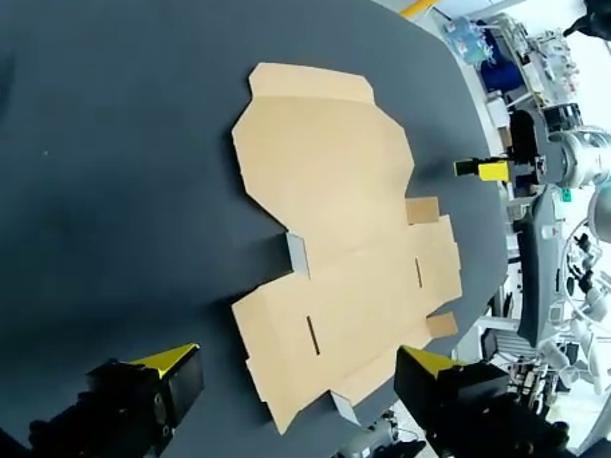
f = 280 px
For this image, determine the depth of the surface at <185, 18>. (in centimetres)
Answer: 22.2 centimetres
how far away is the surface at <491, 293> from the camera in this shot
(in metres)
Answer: 0.547 metres
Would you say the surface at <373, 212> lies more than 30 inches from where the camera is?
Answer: no
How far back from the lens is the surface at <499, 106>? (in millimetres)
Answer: 2893 millimetres
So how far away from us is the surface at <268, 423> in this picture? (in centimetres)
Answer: 22.9 centimetres
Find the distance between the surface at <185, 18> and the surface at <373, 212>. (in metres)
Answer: 0.314 metres
